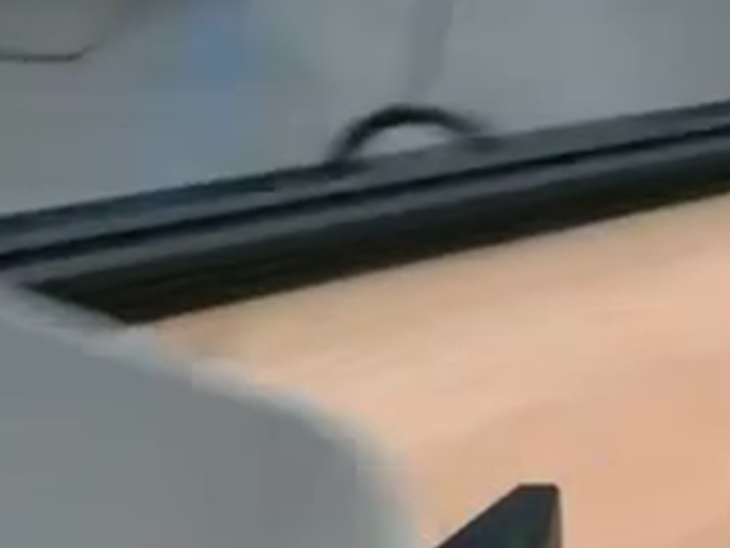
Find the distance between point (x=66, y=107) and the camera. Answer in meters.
1.951
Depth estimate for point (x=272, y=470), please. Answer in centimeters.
18.3
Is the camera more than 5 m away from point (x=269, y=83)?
No
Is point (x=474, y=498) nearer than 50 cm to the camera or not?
Yes
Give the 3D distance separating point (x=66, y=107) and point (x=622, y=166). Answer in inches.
67.1
